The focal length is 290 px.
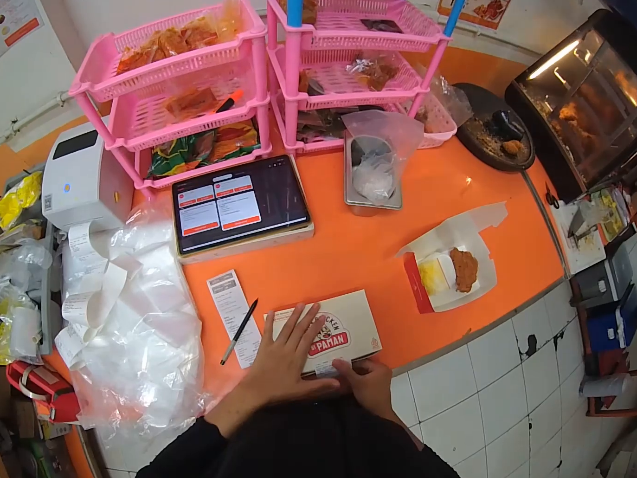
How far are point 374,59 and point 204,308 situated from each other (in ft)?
2.048

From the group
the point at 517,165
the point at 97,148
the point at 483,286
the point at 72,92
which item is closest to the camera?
the point at 72,92

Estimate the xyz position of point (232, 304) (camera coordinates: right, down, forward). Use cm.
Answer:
(-15.4, 12.0, 49.2)

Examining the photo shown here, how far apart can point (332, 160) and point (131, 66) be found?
0.462m

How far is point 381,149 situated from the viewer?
582 millimetres

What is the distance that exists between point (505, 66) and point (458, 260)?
923 millimetres

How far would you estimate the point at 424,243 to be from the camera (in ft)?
1.827

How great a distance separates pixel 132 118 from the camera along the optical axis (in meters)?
0.451

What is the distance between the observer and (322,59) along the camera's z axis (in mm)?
550

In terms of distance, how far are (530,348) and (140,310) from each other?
2125 mm

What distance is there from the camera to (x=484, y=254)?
545 millimetres

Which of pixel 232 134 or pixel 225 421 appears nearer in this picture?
pixel 225 421

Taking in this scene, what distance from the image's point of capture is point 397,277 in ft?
2.058

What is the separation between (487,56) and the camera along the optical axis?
79.1 cm

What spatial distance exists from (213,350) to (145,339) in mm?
129

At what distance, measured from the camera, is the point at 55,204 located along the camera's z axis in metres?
0.369

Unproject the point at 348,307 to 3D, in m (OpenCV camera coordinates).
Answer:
(0.049, 0.111, 0.456)

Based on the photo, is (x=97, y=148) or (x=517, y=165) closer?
(x=97, y=148)

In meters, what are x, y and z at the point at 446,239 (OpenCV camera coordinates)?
(0.282, 0.001, 0.579)

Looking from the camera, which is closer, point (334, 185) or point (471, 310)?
point (334, 185)

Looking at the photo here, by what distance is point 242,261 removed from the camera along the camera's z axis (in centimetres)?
52.1

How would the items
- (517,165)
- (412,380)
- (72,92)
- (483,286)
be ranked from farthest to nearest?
(412,380) > (517,165) > (483,286) > (72,92)

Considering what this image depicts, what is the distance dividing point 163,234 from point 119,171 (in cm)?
17.6
